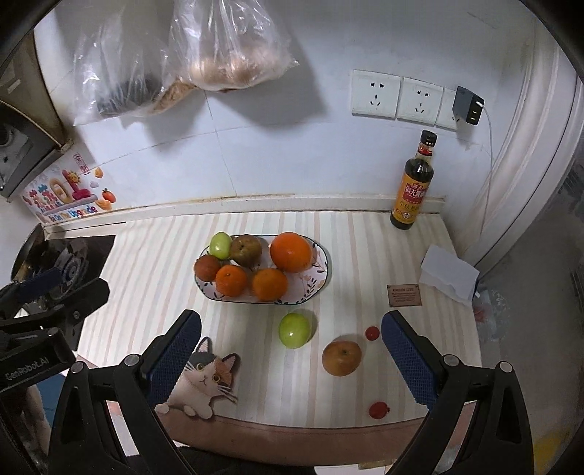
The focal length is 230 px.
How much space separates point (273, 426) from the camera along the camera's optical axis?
289mm

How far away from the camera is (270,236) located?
0.483 metres

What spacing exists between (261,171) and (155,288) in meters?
0.367

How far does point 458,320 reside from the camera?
1.171 ft

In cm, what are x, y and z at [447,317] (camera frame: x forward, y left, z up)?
(36.5, -32.1, -14.1)

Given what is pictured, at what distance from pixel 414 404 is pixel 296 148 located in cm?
53.8

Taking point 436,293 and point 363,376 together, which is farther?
point 436,293

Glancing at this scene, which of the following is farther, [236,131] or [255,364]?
[236,131]

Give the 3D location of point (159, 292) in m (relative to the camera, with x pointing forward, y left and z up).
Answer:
(0.452, 0.304, -0.102)

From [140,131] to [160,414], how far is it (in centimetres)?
59.0

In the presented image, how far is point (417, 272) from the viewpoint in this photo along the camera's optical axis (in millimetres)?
431

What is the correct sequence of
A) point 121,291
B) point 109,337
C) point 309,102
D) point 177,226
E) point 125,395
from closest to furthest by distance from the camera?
point 125,395 < point 309,102 < point 109,337 < point 121,291 < point 177,226

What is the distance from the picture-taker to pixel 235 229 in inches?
21.21

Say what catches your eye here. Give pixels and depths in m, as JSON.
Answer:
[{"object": "small brown card", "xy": [404, 295], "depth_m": 0.406}]

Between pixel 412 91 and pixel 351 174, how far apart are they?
0.232 m

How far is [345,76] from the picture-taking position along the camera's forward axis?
28.7cm

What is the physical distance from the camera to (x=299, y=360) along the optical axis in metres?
0.357

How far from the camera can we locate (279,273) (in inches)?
15.67
